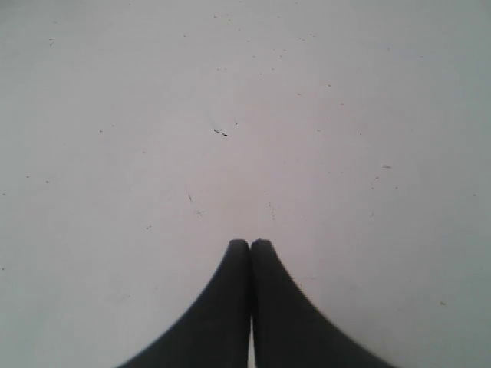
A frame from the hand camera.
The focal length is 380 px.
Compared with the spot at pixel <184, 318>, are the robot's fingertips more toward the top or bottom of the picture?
Top.

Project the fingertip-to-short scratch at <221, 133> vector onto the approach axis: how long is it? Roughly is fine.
Approximately 21 cm.

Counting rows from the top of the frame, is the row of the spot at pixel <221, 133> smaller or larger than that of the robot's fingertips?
Smaller.

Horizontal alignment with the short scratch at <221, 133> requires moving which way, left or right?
Left.

